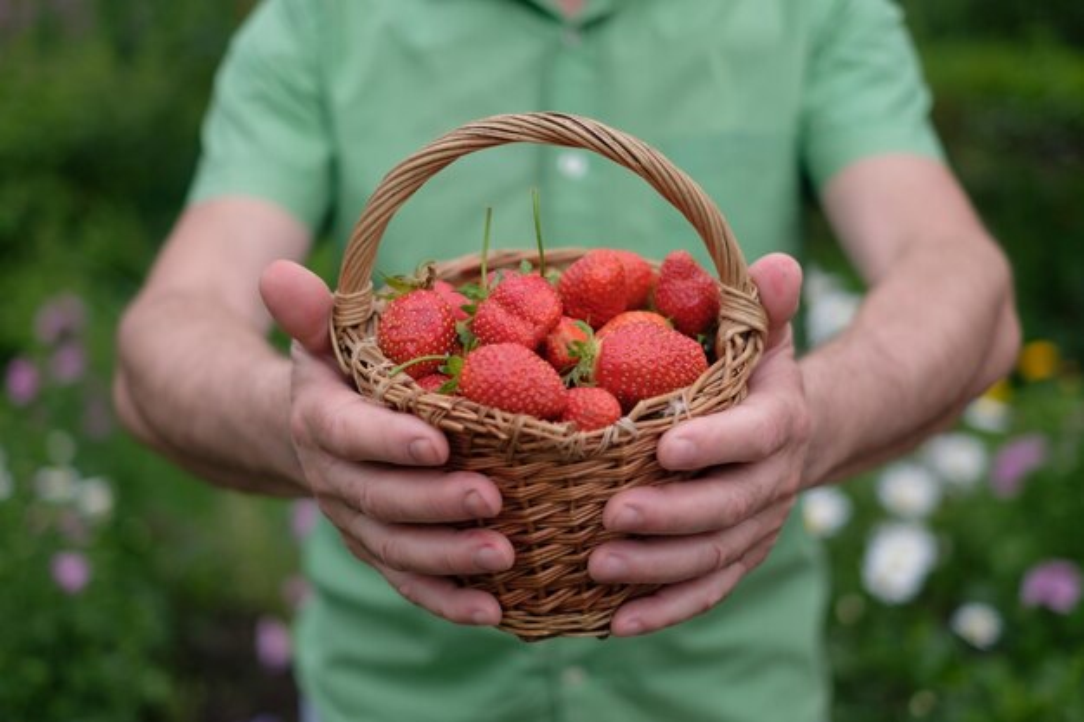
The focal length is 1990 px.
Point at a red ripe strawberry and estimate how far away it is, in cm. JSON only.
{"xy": [646, 362], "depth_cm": 74.0}
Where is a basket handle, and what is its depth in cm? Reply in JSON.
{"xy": [541, 134], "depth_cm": 73.0}
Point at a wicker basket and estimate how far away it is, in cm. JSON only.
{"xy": [529, 445], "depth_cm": 70.1}
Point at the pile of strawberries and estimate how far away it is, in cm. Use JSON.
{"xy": [558, 336], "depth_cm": 77.5}
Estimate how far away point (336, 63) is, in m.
0.951
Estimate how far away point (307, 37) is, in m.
0.951
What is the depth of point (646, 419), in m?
0.727
